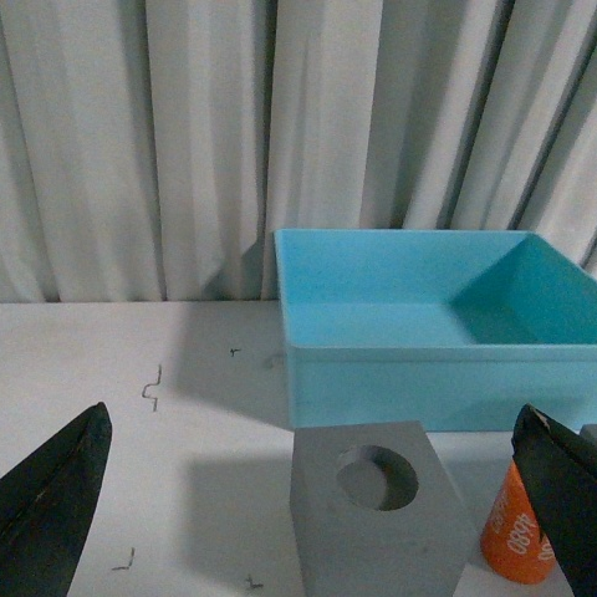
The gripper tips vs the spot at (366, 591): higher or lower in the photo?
higher

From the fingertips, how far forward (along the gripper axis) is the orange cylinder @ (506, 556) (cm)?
12.0 centimetres

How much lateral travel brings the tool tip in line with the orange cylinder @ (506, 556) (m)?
right by 0.156 metres

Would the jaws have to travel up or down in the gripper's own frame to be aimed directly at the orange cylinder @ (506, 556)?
down

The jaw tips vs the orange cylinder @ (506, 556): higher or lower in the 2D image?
higher

